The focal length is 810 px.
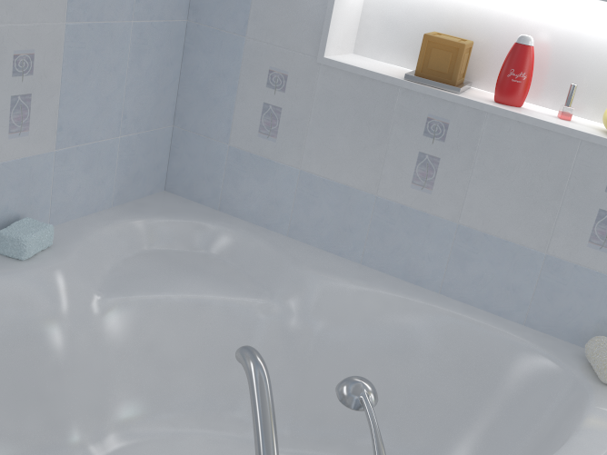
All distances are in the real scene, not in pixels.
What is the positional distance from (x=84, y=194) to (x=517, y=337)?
49.7 inches

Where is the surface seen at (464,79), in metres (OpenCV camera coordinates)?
(0.47, -0.43, 2.30)

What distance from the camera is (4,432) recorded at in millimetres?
1934

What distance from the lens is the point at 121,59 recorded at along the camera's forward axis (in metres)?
2.26

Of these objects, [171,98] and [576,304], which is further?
[171,98]

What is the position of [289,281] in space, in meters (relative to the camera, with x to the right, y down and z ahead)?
(-0.04, 0.15, 2.29)

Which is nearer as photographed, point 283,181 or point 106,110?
point 106,110

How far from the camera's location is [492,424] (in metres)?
2.11

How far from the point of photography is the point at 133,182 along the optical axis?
2.50m

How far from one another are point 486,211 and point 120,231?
41.0 inches

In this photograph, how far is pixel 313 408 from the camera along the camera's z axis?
2.22 m

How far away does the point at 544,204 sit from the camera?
2084 millimetres

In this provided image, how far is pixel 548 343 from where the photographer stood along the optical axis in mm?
2114

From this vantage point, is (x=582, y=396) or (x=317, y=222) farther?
(x=317, y=222)

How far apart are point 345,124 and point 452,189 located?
0.36 metres

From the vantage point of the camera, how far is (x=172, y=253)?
2.43 m

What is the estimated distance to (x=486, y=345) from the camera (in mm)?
2157

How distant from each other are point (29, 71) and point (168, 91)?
1.88 ft

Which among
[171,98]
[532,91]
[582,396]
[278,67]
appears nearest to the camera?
[582,396]

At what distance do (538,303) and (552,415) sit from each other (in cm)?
31

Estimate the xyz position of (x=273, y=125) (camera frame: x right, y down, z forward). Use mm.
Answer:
(-87, -303, 2411)

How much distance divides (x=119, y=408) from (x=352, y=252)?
30.6 inches

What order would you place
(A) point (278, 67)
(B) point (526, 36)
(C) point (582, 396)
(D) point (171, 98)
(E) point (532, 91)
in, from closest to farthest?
(C) point (582, 396), (B) point (526, 36), (E) point (532, 91), (A) point (278, 67), (D) point (171, 98)
